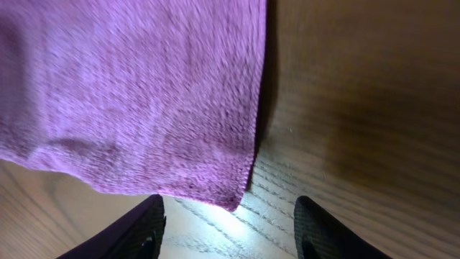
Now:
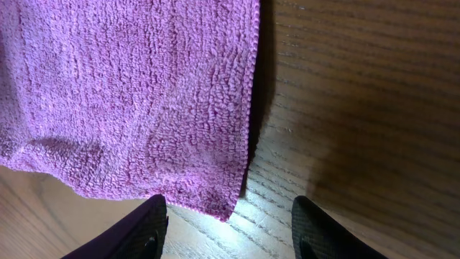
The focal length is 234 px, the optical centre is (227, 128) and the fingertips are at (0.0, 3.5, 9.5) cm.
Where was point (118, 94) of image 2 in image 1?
[136, 98]
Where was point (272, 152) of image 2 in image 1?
[274, 150]
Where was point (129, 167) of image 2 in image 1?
[147, 163]
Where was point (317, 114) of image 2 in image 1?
[315, 117]
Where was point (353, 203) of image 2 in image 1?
[346, 193]
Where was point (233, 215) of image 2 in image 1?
[239, 207]
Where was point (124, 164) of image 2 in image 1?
[141, 160]
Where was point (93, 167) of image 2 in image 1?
[110, 164]
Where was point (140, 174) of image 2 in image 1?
[157, 169]
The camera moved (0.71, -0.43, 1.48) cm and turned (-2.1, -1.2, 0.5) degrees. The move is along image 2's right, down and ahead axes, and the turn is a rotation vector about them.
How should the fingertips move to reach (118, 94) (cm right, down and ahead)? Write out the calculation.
Match in image 1: (136, 98)
Lens distortion: small
Corrected for the turn = (136, 98) rotated by (2.1, 1.2, -0.5) degrees = (141, 90)
Shift in x = 141 - 118 = 23 px
Pixels from centre = 141 - 227 = -86 px
Depth = (focal length · move right - pixels from centre · move ahead) / shift = (234 · 0.71 - (-86) · 1.48) / 23 = (166.14 - (-127.28)) / 23 = 293.42 / 23 = 12.8 cm
Right of the camera = (x - centre x) · depth / focal length = (118 - 227) · 12.8 / 234 = -6.0 cm
Down from the camera = (y - centre y) · depth / focal length = (94 - 128) · 12.8 / 234 = -1.9 cm
From the fingertips = (right, down, depth) - fingertips = (-6.0, -1.9, 12.8) - (0.0, 3.5, 9.5) = (-6.0, -5.4, 3.3) cm
Between the fingers? no
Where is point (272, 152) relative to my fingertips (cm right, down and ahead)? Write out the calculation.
Match in image 1: (274, 150)
Lens distortion: small
Corrected for the turn = (274, 150) rotated by (2.1, 1.2, -0.5) degrees = (279, 141)
Shift in y = 141 - 152 = -11 px
Pixels from centre = 141 - 128 = 13 px
Depth = (focal length · move down - pixels from centre · move ahead) / shift = (234 · (-0.43) - 13 · 1.48) / (-11) = (-100.62 - 19.24) / (-11) = -119.86 / (-11) = 10.9 cm
Right of the camera = (x - centre x) · depth / focal length = (272 - 227) · 10.9 / 234 = 2.1 cm
Down from the camera = (y - centre y) · depth / focal length = (152 - 128) · 10.9 / 234 = 1.1 cm
From the fingertips = (right, down, depth) - fingertips = (2.1, 1.1, 10.9) - (0.0, 3.5, 9.5) = (2.1, -2.4, 1.4) cm
Between the fingers? no
